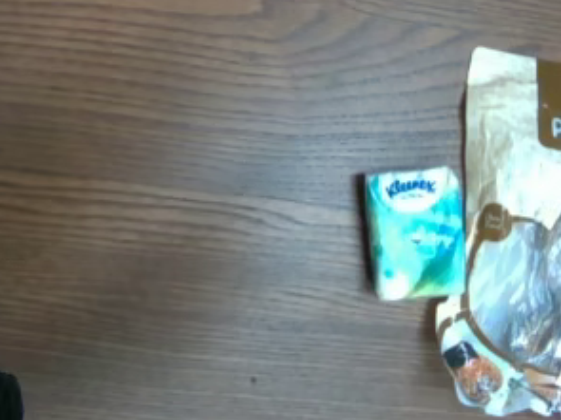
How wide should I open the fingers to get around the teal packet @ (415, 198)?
That'd be about 0.054 m.
